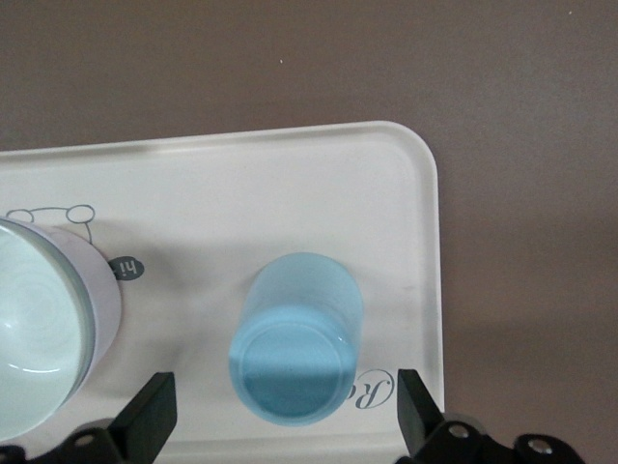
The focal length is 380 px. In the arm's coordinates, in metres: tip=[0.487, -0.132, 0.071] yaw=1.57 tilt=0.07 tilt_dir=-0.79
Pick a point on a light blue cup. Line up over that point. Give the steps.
Light blue cup: pixel (294, 347)
Spot straight below the gripper: (288, 377)
Offset right in the picture ≈ 0.004 m
Offset up in the picture ≈ 0.017 m
Picture right, in the arm's axes = (cos(yaw), sin(yaw)) = (cos(1.57), sin(1.57)) = (0.001, 1.000)
Picture up, in the arm's axes = (-sin(yaw), cos(yaw)) = (-1.000, 0.001)
Move = offset right × picture right + offset up × picture up = 0.004 × (0.001, 1.000) + 0.017 × (-1.000, 0.001) = (-0.017, 0.004) m
Target = tip + move = (0.487, -0.132) + (-0.017, 0.004) = (0.470, -0.128) m
Length of the move = √((-0.017)² + 0.004²) = 0.017 m
Lined up before the move (within 0.02 m)? 0.017 < 0.02, so yes
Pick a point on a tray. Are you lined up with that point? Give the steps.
Tray: pixel (187, 215)
Spot straight below the gripper: (288, 377)
Offset right in the picture ≈ -0.071 m
Offset up in the picture ≈ 0.066 m
Picture right, in the arm's axes = (cos(yaw), sin(yaw)) = (cos(1.57), sin(1.57)) = (0.001, 1.000)
Picture up, in the arm's axes = (-sin(yaw), cos(yaw)) = (-1.000, 0.001)
Move = offset right × picture right + offset up × picture up = -0.071 × (0.001, 1.000) + 0.066 × (-1.000, 0.001) = (-0.066, -0.071) m
Target = tip + move = (0.487, -0.132) + (-0.066, -0.071) = (0.421, -0.203) m
Length of the move = √((-0.066)² + (-0.071)²) = 0.097 m
Lined up (within 0.02 m)? 0.097 ≥ 0.02, so no
